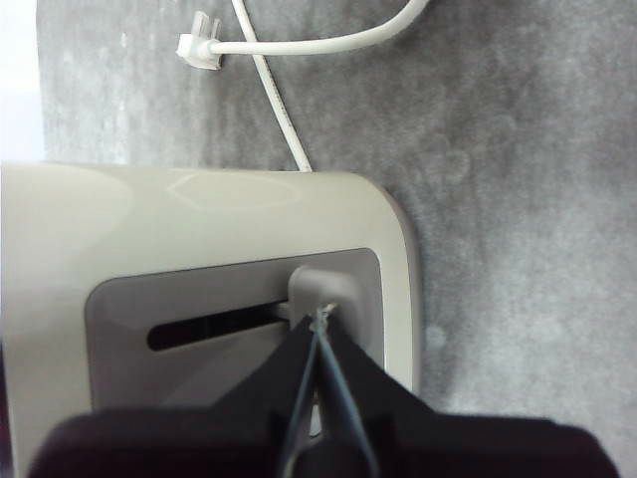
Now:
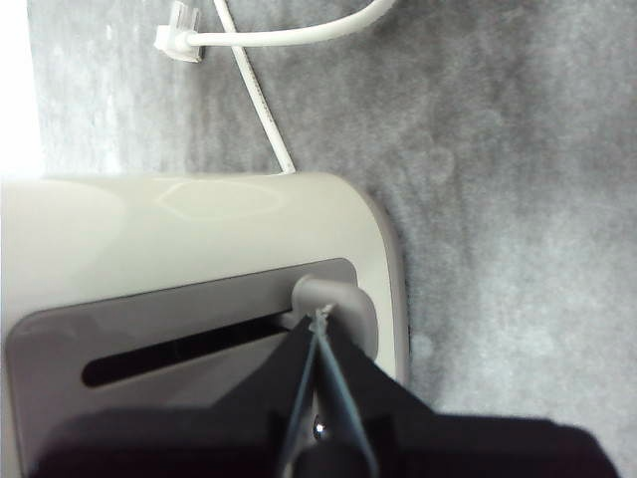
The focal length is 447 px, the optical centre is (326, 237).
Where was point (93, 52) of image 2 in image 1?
[105, 59]
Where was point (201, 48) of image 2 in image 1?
[221, 56]
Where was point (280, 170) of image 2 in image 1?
[297, 171]
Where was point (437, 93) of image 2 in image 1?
[454, 100]
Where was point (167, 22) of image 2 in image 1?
[189, 31]
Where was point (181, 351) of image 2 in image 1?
[227, 324]
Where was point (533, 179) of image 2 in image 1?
[544, 178]
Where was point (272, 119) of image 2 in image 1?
[290, 124]
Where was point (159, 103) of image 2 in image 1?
[174, 108]
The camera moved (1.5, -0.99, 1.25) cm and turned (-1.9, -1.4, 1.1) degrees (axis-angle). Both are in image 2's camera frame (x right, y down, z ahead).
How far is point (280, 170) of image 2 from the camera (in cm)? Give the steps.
Same point in image 1: (297, 171)
Lens distortion: small
With the camera's turn undone = (297, 171) rotated by (1.9, 1.4, -1.1) degrees = (306, 156)
Shift in x = 306 - 280 = 26 px
Pixels from centre = 306 - 326 = -20 px
Depth = (focal length * move right - pixels from centre * move ahead) / shift = (447 * 1.5 - (-20) * 1.25) / 26 = (670.5 - (-25)) / 26 = 695.5 / 26 = 26.8 cm
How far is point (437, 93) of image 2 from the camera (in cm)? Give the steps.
Same point in image 1: (454, 100)
Lens distortion: small
With the camera's turn undone = (454, 100) rotated by (1.9, 1.4, -1.1) degrees = (465, 80)
Shift in x = 465 - 437 = 28 px
Pixels from centre = 465 - 326 = 139 px
Depth = (focal length * move right - pixels from centre * move ahead) / shift = (447 * 1.5 - 139 * 1.25) / 28 = (670.5 - 173.75) / 28 = 496.75 / 28 = 17.7 cm
